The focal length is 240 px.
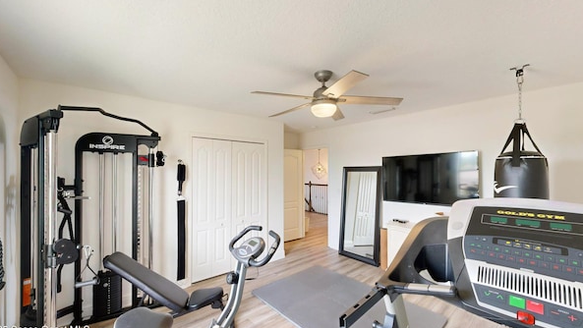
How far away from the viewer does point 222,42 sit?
1770 mm

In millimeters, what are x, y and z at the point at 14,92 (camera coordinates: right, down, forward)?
(-2562, -657, 2270)

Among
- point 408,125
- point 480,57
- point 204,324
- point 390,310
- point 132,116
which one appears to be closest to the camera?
point 390,310

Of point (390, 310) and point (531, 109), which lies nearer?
point (390, 310)

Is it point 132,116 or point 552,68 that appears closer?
point 552,68

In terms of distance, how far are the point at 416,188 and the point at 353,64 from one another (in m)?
2.39

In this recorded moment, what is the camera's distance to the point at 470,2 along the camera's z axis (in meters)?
1.35

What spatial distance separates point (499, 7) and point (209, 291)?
108 inches

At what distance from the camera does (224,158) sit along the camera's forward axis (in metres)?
3.75

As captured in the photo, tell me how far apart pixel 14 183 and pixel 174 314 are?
1.85 metres

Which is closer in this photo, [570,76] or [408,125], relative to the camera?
[570,76]

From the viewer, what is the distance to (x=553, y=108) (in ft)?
8.66

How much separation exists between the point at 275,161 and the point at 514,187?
319cm

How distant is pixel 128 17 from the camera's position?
1.48 m

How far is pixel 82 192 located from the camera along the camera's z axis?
2.53m

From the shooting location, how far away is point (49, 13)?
144 centimetres

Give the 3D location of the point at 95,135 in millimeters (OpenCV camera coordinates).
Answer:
(-2059, -304, 2574)

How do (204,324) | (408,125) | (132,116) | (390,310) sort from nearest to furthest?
(390,310) → (204,324) → (132,116) → (408,125)

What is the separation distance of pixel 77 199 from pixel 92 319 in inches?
49.1

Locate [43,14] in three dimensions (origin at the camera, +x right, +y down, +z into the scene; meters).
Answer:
(-1.45, -0.88, 1.45)

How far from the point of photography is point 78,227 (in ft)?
8.20

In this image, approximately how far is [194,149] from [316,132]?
2.76 metres

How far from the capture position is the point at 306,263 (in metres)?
4.12
